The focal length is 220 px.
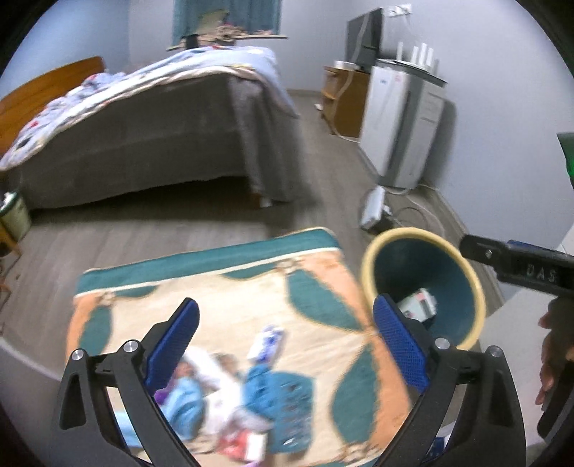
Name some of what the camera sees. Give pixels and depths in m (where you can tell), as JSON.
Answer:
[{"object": "white appliance", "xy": [398, 119], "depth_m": 0.750}, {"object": "grey skirt", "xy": [144, 137], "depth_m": 0.570}, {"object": "small green pail", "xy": [14, 216]}, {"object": "patterned rug", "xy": [323, 280], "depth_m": 0.331}]

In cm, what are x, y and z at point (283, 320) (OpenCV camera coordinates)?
(-0.6, 11.4, 28.8)

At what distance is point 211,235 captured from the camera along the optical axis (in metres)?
0.71

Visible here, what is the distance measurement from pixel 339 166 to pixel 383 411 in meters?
1.09

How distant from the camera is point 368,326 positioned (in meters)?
0.27

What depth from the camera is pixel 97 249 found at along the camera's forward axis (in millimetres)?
620

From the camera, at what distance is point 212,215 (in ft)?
2.54

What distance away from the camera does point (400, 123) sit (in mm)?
757

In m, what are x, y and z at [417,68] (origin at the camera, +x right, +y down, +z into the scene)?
(0.543, -0.703, 0.594)

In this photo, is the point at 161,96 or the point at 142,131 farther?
the point at 142,131

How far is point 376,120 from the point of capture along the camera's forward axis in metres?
0.93

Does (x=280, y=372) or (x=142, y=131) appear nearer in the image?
(x=280, y=372)

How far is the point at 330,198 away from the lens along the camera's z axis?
0.88m

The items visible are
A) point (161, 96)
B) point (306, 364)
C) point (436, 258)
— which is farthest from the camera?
point (161, 96)

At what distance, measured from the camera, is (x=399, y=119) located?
748mm

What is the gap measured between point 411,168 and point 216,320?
1.04 meters

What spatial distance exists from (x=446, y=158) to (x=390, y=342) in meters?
1.07

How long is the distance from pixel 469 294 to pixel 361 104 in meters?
1.38
